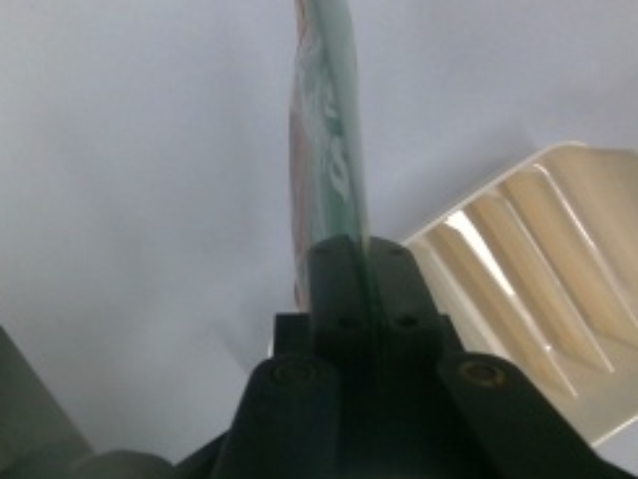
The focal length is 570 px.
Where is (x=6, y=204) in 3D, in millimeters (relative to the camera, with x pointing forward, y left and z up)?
(366, 205, 23)

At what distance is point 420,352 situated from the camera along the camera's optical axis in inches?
3.28

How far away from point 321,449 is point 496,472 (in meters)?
0.02

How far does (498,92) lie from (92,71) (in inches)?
10.13

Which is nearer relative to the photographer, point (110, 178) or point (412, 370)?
point (412, 370)

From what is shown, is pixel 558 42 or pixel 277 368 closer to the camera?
pixel 277 368

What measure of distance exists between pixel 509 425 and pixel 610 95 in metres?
0.36

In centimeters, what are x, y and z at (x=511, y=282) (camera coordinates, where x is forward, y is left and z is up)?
(37.6, -12.7, -2.9)

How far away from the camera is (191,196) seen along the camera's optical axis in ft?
1.21

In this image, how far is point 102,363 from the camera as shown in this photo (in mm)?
385

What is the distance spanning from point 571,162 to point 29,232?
34.8 cm

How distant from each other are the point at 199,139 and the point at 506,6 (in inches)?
8.25

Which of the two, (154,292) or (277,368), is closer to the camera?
(277,368)

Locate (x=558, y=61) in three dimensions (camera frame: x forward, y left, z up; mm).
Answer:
(363, -152, 113)

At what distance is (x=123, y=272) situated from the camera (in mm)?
374

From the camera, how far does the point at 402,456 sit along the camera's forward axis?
0.08 m

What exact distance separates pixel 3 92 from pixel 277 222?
19.2cm

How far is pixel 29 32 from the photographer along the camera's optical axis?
348mm

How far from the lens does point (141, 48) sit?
35.1 cm

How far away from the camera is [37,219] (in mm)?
368

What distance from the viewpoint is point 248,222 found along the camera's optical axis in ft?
1.22
